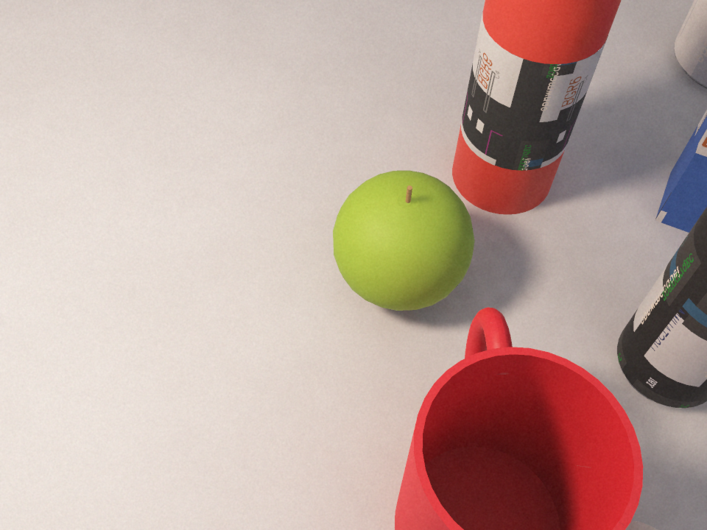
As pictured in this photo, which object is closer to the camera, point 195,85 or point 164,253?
point 164,253

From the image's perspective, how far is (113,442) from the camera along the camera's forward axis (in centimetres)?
36.2

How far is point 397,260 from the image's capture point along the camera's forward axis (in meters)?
0.355

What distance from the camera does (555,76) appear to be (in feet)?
1.148

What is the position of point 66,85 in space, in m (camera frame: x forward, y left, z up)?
(0.491, 0.187, 0.117)

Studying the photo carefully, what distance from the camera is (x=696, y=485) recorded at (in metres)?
0.356

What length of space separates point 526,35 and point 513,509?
0.214 meters

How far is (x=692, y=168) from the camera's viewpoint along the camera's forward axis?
39.8cm

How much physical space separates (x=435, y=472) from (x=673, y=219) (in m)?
0.206

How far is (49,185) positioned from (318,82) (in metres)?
0.181

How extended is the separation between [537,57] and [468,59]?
0.576ft

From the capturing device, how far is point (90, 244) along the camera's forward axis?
424 millimetres

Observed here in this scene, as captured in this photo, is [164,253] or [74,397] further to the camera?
[164,253]

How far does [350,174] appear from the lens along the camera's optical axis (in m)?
0.455

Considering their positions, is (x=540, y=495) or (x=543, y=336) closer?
(x=540, y=495)

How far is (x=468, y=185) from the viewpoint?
435 mm

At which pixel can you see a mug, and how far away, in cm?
(518, 444), 34.4 cm

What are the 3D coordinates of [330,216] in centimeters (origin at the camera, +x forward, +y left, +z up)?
(43.8, 1.3, 2.8)
